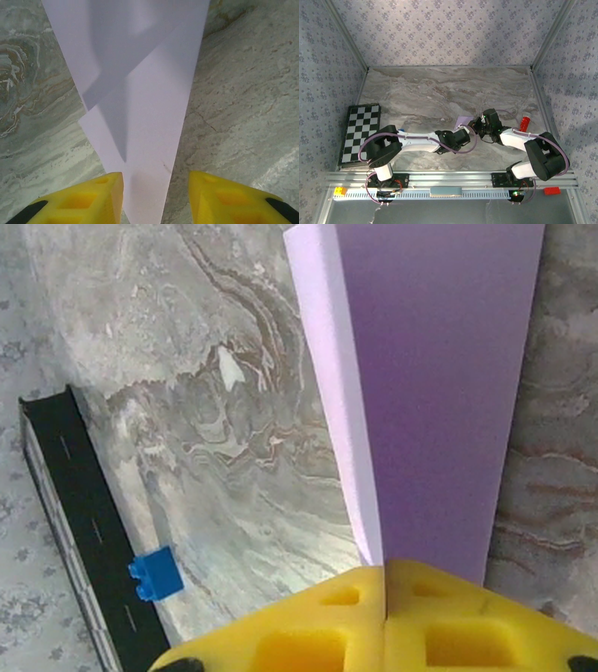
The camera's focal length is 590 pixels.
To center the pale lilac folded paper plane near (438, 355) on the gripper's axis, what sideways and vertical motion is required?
The offset is 1.0 cm to the right and 2.6 cm up.
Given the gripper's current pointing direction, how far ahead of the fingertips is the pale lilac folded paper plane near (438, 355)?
Close to 3.5 cm.
